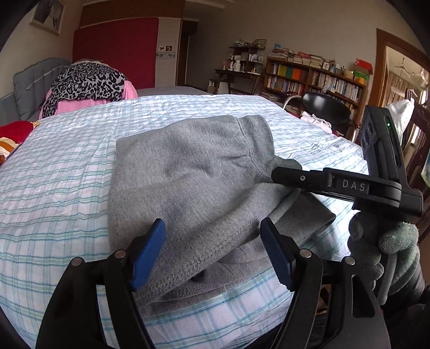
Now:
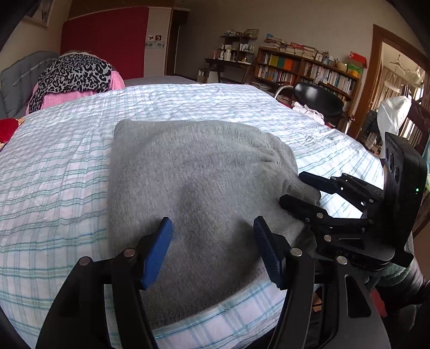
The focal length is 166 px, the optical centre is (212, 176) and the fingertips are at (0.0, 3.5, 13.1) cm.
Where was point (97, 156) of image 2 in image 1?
[114, 160]
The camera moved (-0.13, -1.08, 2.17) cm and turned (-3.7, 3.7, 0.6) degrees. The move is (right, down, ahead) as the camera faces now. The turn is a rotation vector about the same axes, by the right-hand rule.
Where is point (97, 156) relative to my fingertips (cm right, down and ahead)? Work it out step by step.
Same point in image 1: (114, 160)
Lens distortion: too large to triangulate
Depth ≈ 24.8 cm
Right of the camera ≈ -21.2 cm
Down from the camera ≈ -3.7 cm
Offset = (right, down, depth) - fingertips = (-21.2, -3.7, 24.8) - (0.0, 3.5, 13.1) = (-21.2, -7.2, 11.7) cm
Between the fingers? no
